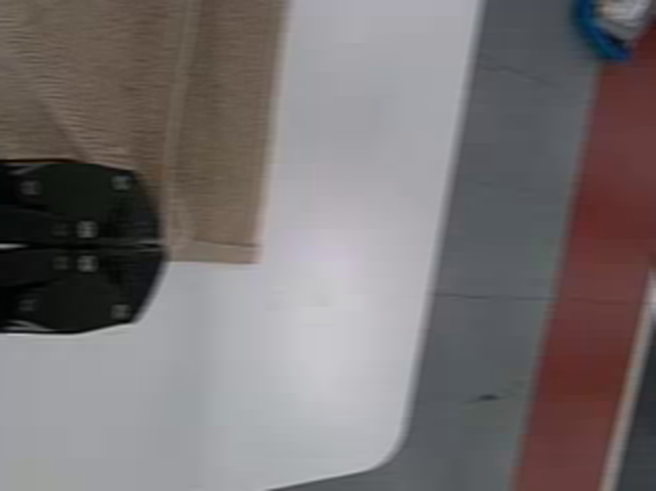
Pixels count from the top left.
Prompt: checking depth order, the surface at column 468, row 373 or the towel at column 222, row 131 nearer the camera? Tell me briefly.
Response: The towel at column 222, row 131 is closest.

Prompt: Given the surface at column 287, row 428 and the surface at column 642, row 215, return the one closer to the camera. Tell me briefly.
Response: Closer: the surface at column 287, row 428

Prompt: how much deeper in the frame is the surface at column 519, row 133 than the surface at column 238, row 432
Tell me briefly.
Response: 1297 mm, approximately.

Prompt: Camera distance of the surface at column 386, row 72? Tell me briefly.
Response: 358 mm.

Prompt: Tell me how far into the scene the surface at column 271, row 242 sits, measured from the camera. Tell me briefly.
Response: Looks like 331 mm.

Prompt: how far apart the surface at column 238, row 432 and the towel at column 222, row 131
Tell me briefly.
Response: They're about 226 mm apart.

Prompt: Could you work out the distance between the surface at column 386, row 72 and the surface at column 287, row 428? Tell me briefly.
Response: Best guess: 301 mm.

